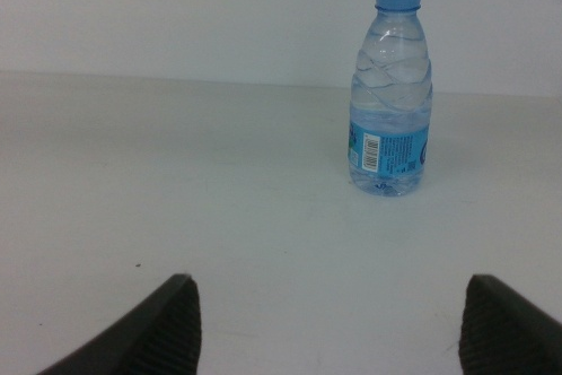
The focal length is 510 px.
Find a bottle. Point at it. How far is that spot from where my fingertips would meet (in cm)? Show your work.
Where the fingertips would meet: pixel (335, 307), depth ≈ 11.9 cm
Bottle: pixel (391, 102), depth ≈ 38.1 cm
Forward = object depth - fingertip depth = 38.1 - 11.9 = 26.2 cm
Right of the fingertips ≈ 5.6 cm
Down from the fingertips ≈ -8.3 cm
Straight-line distance = sqrt(forward^2 + right^2 + down^2) = sqrt(26.2^2 + 5.6^2 + (-8.3)^2) = 28.0 cm
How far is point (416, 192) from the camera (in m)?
0.43
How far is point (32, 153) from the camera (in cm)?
49.6
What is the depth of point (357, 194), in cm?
43.1
